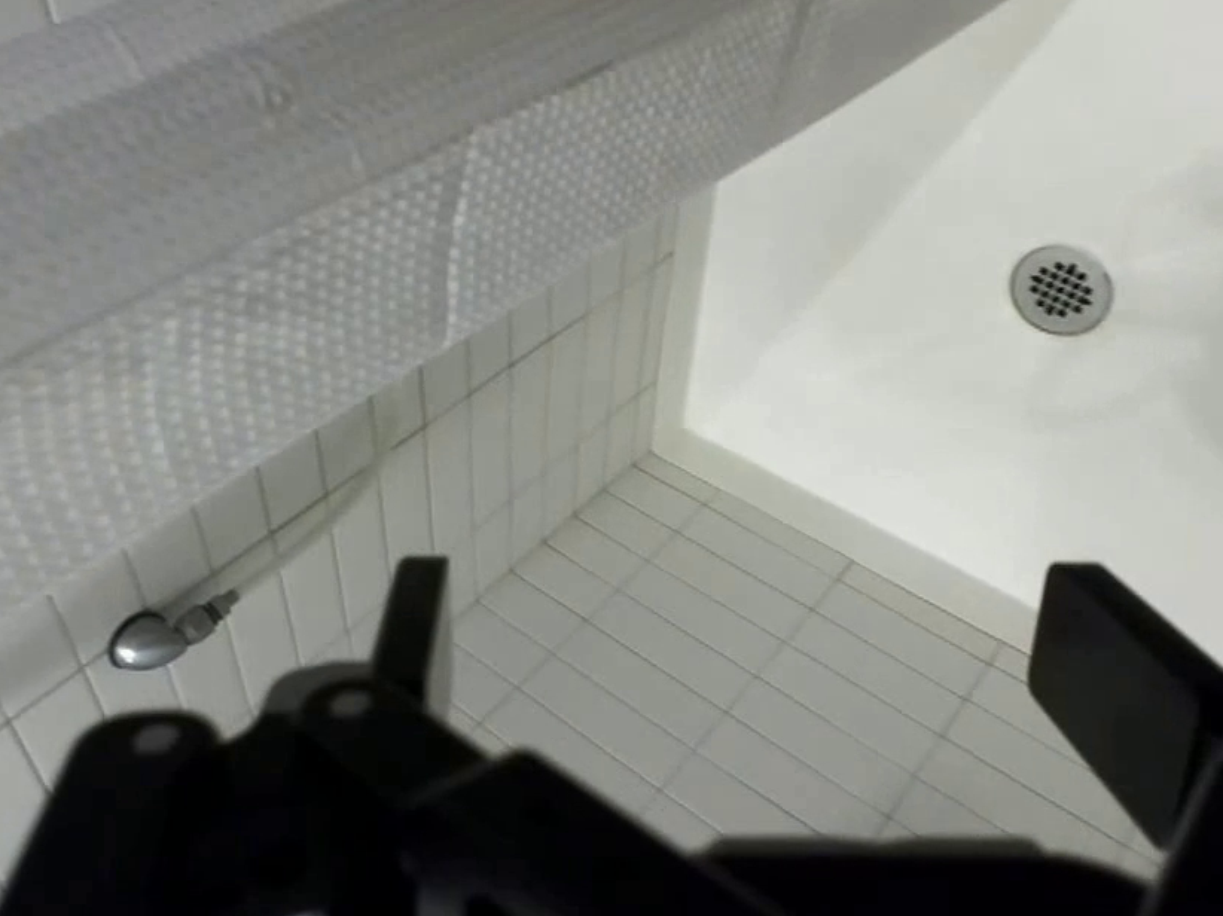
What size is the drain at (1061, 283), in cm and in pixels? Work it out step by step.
Physical size ≈ 10.9 cm
Edges: (1061, 246), (1061, 335)
Size in the image = 335 - 246 = 89 px
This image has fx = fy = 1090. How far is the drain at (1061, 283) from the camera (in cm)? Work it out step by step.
Depth = focal length · physical size / size in the image = 1090 · 10.9 / 89 = 133.5 cm
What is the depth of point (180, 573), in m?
1.02
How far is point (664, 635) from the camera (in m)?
1.55
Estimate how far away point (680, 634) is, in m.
1.55
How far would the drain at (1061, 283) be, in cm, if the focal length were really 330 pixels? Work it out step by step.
Depth = focal length · physical size / size in the image = 330 · 10.9 / 89 = 40.4 cm
